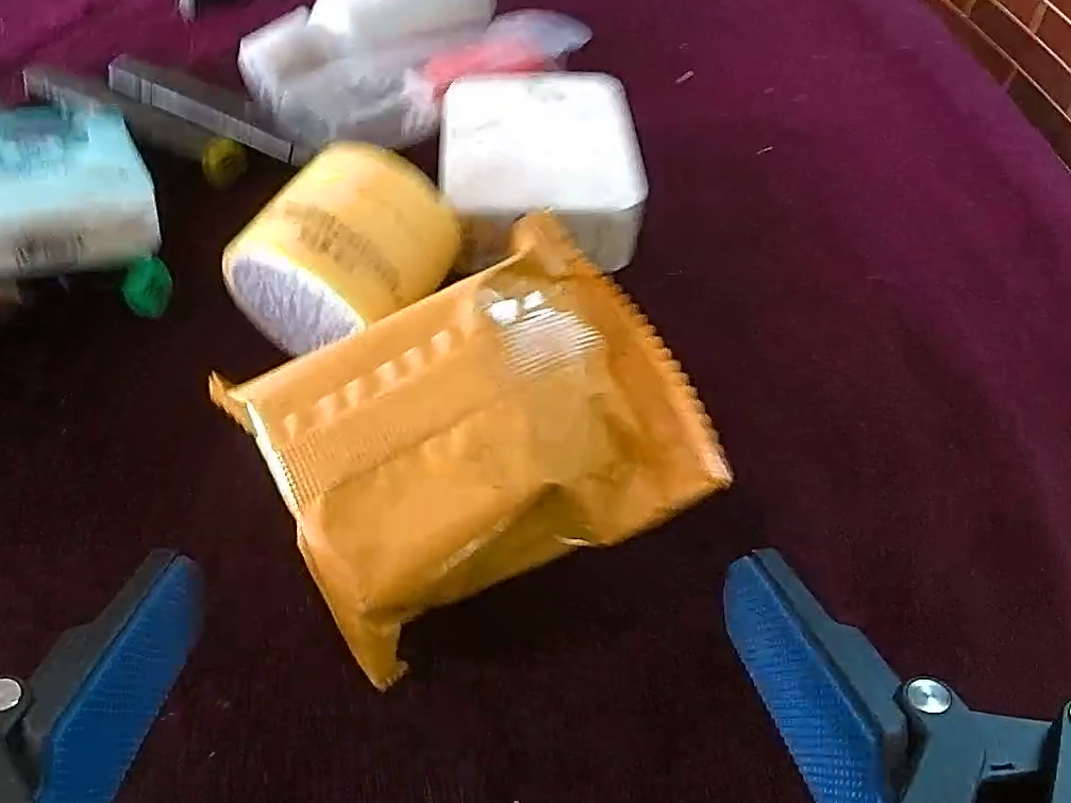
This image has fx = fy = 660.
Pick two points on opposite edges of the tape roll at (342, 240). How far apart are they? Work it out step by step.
Actual size ≈ 4.6 cm
Opposite edges: (257, 329), (427, 178)
Apparent size = √((427 - 257)² + (329 - 178)²) = 227 px
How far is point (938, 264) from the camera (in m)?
0.15
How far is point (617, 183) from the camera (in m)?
0.14
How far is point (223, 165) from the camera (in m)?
0.17
